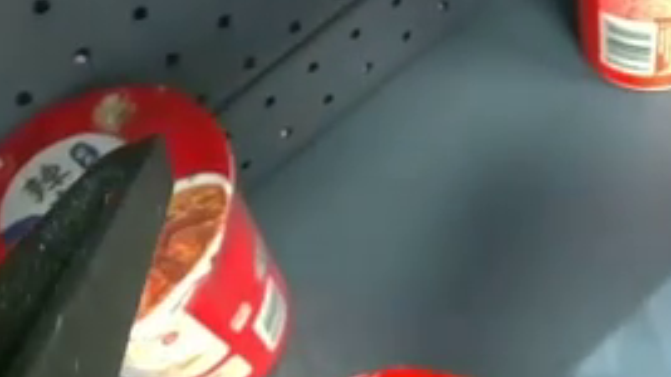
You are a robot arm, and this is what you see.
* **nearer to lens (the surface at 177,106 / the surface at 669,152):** the surface at 177,106
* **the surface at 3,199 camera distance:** 28 cm
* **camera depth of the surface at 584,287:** 32 cm
